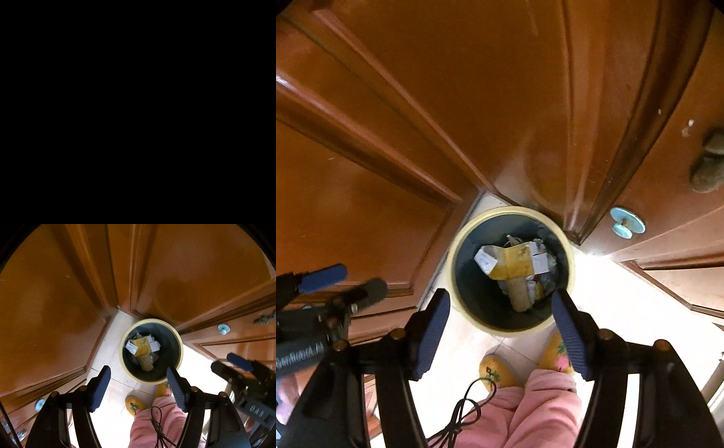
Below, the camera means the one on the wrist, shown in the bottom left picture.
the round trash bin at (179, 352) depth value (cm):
39
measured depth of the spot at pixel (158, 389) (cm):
55
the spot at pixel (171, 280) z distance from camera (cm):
20
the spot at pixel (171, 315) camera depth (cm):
35
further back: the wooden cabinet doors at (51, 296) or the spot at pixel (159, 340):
spot at pixel (159, 340)
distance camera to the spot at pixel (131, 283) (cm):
28
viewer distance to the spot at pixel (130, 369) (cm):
41
